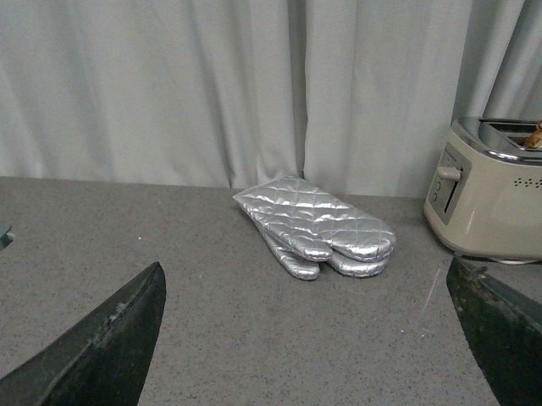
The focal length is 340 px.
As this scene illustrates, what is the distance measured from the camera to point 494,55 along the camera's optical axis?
1.751ft

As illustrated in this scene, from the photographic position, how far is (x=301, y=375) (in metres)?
0.365

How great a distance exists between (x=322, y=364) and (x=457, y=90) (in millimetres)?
508

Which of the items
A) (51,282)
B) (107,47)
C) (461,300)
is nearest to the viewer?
(461,300)

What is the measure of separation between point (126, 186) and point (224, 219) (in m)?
0.247

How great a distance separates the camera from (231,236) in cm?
57.3

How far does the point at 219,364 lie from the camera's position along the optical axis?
0.374 m

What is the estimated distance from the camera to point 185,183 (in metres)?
0.720

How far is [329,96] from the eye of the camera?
0.581 meters

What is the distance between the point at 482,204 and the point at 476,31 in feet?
0.931

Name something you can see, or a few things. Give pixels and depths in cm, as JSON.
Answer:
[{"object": "toaster", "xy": [494, 198], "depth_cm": 46.6}]

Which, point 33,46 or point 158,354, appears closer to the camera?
point 158,354

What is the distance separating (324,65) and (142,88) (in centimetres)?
32.7

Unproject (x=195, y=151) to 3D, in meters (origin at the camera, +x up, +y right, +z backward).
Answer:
(0.112, -0.150, -0.674)

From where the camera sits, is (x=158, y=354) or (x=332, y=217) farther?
(x=332, y=217)

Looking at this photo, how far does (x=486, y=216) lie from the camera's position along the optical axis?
0.482 meters

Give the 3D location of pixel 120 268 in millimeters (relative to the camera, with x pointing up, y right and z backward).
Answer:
(-90, -222, -499)

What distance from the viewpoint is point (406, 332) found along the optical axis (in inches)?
16.37
